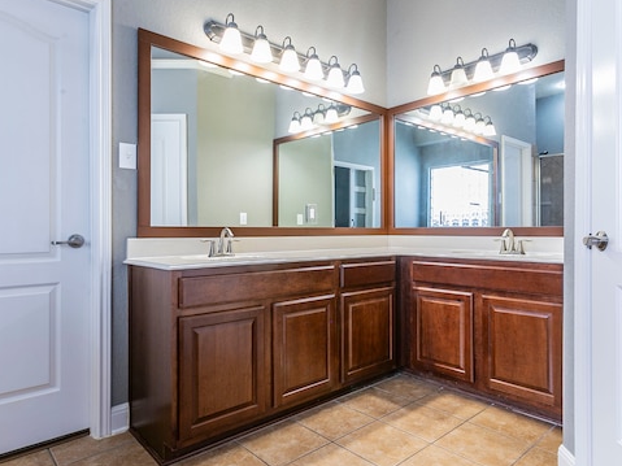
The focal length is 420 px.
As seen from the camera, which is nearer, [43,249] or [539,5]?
[43,249]

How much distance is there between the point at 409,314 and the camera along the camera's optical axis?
2693mm

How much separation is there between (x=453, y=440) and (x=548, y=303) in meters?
0.81

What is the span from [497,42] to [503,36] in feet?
0.14

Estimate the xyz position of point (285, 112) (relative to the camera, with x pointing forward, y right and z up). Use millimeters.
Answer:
(2746, -170, 798)

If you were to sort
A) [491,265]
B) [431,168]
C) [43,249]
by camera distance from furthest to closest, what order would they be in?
[431,168], [491,265], [43,249]

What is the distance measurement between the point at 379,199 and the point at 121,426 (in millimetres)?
2286

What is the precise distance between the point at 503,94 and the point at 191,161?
203 cm

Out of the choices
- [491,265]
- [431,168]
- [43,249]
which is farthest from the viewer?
[431,168]

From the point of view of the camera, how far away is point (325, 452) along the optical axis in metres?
1.82

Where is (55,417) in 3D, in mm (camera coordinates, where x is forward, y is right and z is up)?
(1953, -1172, -845)

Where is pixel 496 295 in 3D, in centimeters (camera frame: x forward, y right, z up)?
(225, 101, -34)

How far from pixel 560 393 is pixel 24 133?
2.76 meters

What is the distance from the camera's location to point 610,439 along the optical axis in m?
1.35

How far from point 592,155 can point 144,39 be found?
81.0 inches

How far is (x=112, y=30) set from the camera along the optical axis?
201 centimetres

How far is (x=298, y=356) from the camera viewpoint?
2.16 metres

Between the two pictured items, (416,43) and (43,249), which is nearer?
(43,249)

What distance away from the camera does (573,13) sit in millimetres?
1509

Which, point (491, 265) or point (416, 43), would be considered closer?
point (491, 265)

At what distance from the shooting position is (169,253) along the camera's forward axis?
2.19 meters

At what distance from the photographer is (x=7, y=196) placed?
1835 millimetres

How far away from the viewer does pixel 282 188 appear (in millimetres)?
2717
